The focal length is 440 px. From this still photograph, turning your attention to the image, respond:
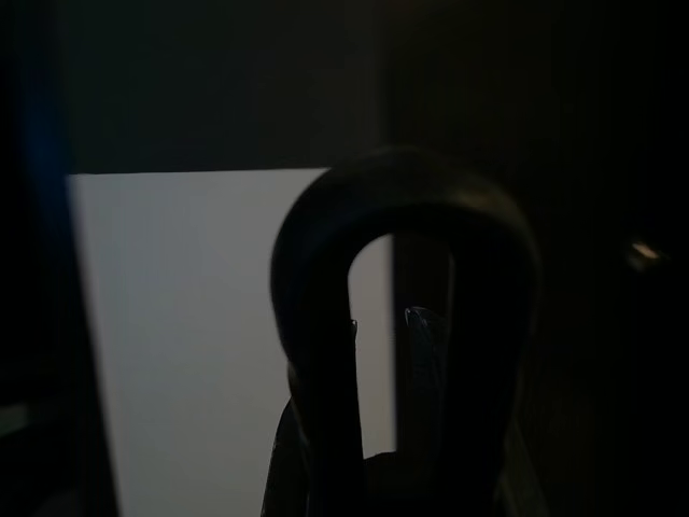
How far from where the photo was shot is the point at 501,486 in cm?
6.2

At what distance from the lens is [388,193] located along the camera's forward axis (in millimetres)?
55

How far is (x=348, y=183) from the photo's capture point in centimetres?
7.5

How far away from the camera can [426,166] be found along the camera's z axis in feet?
0.225

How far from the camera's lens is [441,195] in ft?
0.185

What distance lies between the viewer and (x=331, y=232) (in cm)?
5.5

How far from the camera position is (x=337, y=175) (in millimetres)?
66
